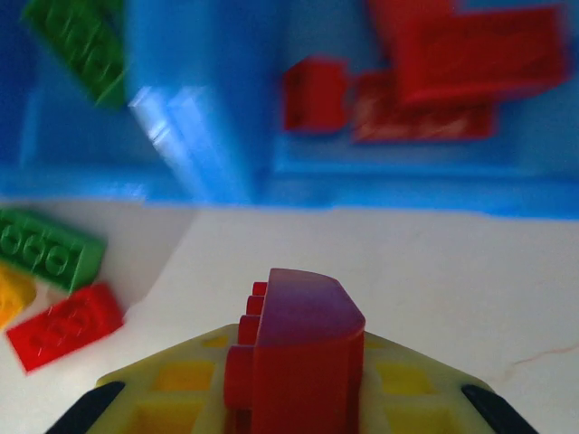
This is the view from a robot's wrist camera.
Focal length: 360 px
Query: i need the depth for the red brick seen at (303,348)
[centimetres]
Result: around 5.6 centimetres
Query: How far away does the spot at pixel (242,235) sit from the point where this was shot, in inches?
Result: around 8.3 inches
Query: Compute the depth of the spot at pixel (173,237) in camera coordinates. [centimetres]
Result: around 21.8 centimetres
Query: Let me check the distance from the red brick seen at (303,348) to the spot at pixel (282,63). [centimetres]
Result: around 17.2 centimetres
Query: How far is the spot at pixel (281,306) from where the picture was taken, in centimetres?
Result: around 7.4 centimetres
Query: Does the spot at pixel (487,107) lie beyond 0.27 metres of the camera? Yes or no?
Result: no
